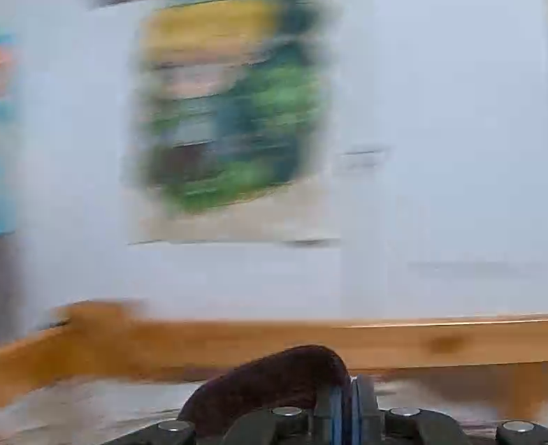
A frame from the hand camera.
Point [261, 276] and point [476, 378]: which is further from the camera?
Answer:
Point [261, 276].
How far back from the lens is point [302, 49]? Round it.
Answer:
Around 66 cm.
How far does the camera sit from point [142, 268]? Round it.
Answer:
Around 70 cm.
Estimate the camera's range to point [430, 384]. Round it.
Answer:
Around 57 cm.
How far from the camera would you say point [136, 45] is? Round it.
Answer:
Around 70 cm.
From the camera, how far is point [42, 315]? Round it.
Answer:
Around 74 cm.
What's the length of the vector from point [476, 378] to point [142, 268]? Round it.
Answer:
Around 46 cm.
